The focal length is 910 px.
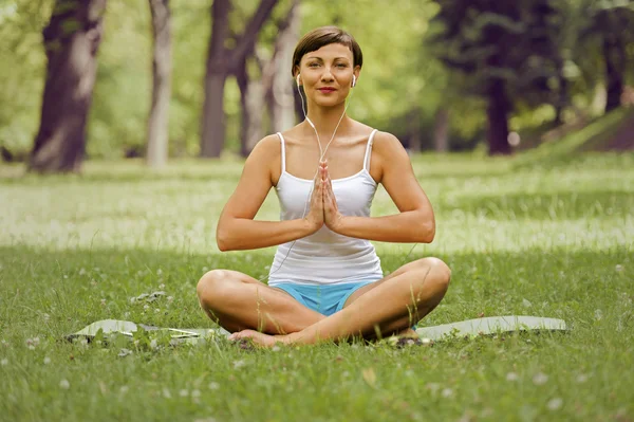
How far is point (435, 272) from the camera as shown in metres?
4.62

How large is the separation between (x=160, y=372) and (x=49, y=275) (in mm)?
3469

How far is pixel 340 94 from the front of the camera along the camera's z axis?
4926 mm

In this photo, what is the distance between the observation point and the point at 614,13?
27.6 metres

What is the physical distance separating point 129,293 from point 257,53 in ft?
114

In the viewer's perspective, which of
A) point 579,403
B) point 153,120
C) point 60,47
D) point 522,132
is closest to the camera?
point 579,403

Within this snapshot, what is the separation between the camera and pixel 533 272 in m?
7.15

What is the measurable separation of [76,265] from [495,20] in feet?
79.2

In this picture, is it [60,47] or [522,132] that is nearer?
[60,47]

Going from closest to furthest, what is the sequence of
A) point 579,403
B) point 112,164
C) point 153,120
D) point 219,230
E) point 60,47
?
point 579,403 → point 219,230 → point 60,47 → point 153,120 → point 112,164

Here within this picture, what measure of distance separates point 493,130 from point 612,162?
13664 mm

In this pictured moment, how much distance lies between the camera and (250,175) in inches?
194

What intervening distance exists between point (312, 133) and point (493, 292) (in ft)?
7.12

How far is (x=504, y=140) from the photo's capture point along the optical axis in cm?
3406

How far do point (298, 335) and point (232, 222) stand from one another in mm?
702

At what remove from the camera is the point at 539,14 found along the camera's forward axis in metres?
30.5

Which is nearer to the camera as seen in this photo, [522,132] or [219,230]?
[219,230]

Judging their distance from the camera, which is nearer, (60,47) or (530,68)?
(60,47)

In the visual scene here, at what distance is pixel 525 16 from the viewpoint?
3025 centimetres

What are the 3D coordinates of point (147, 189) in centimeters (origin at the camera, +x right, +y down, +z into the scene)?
(-327, -41, 1758)

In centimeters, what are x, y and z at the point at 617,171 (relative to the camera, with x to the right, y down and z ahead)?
(585, -76, 1775)

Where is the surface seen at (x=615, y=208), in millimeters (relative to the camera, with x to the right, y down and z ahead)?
(3708, -26, 11336)

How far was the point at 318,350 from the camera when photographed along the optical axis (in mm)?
4398
